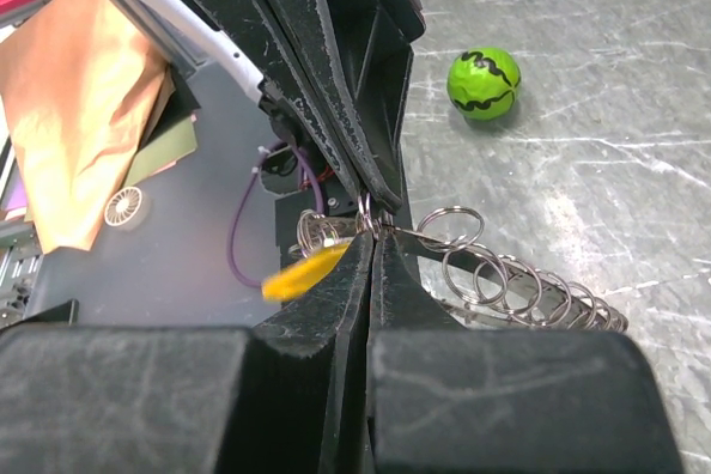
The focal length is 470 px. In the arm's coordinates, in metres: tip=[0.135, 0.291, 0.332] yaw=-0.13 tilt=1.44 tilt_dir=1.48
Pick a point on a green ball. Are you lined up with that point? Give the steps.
Green ball: pixel (485, 76)
Spot straight below the gripper: (496, 394)
Gap right in the image ~ 0.029 m, after correcting for the viewing angle (in raw pixels, the point is left of the landing spot)
Gap up in the image ~ 0.301 m
Image right, in the arm's axes = (cos(yaw), sin(yaw)) = (cos(-0.13), sin(-0.13)) = (0.992, -0.130)
Image up, in the arm's axes = (-sin(yaw), cos(yaw)) = (0.130, 0.992)
Move = gap right * image right + gap up * image up = 0.029 * (0.992, -0.130) + 0.301 * (0.130, 0.992) = (0.068, 0.295) m
Target = tip + move = (0.135, 0.291) + (0.068, 0.295) = (0.203, 0.586) m
Distance to move = sqrt(0.068**2 + 0.295**2) = 0.303 m
Lined up (within 0.02 m)? 0.303 >= 0.02, so no
